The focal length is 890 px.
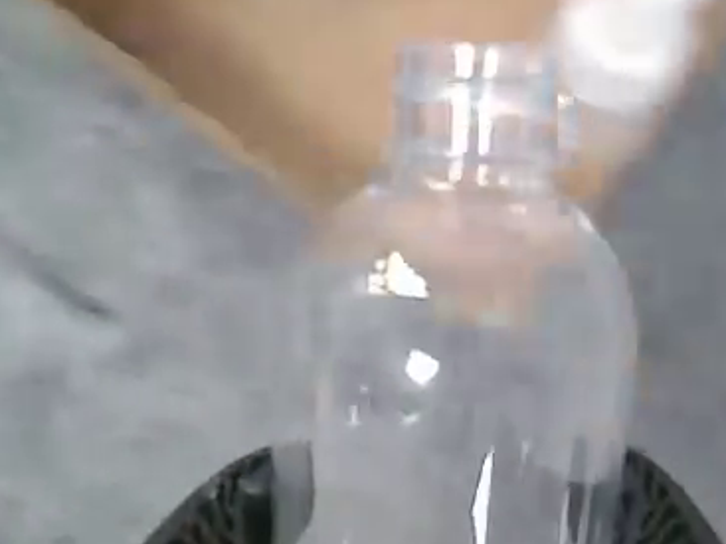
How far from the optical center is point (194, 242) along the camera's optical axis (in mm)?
318

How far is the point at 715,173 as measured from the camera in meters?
0.349

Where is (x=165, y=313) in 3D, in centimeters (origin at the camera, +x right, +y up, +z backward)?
(-6.7, -1.4, -31.5)

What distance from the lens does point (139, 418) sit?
0.313m

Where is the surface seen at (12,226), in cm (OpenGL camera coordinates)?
(-11.3, 1.4, -31.3)

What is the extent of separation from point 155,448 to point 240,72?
135mm

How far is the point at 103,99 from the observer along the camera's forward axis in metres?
0.320

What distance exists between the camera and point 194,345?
1.036ft

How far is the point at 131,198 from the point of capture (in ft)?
1.039

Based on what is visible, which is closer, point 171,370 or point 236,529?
point 236,529

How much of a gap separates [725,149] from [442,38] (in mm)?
122

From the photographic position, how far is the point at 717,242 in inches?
13.69

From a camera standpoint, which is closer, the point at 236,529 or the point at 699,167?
the point at 236,529

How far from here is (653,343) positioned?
1.121 feet

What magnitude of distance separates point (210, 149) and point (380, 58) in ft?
0.236

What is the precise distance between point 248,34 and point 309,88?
0.027 metres

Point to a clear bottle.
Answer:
(463, 347)
